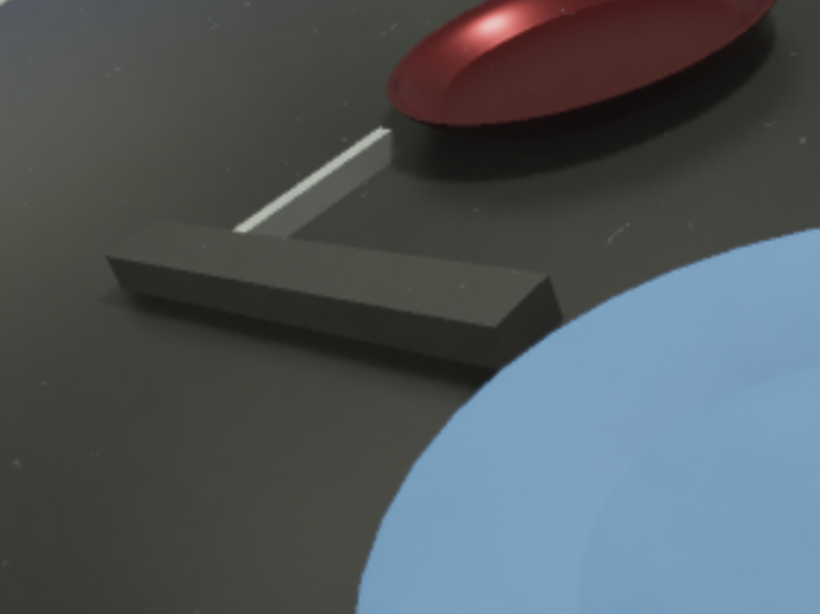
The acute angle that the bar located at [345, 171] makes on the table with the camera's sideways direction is 44°.
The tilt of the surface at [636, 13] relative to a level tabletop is 0°.
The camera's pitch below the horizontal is 29°.
